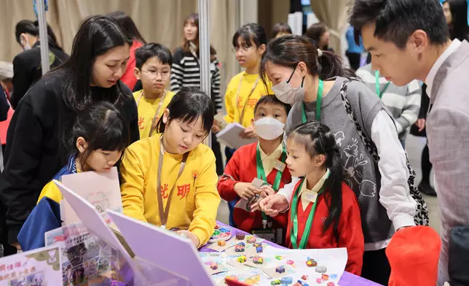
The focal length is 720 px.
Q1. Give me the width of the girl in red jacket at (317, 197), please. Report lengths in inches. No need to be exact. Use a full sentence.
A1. Side to side, the width of the girl in red jacket at (317, 197) is about 12 in.

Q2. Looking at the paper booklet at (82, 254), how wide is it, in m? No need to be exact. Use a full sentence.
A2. Edge to edge, the paper booklet at (82, 254) spans 0.23 m.

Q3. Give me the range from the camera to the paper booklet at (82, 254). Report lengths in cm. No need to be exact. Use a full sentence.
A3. From where the picture was taken, the paper booklet at (82, 254) is about 220 cm away.

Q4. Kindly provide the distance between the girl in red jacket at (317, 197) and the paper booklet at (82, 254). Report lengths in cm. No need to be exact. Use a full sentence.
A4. A string stretched from the girl in red jacket at (317, 197) to the paper booklet at (82, 254) would measure 84 cm.

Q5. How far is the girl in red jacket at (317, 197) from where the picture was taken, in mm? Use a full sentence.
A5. Relative to the camera, the girl in red jacket at (317, 197) sits at a depth of 2543 mm.

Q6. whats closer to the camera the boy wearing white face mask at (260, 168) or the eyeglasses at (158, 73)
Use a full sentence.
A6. Comparing how far the boy wearing white face mask at (260, 168) and the eyeglasses at (158, 73) are from the camera, the nearer is the boy wearing white face mask.

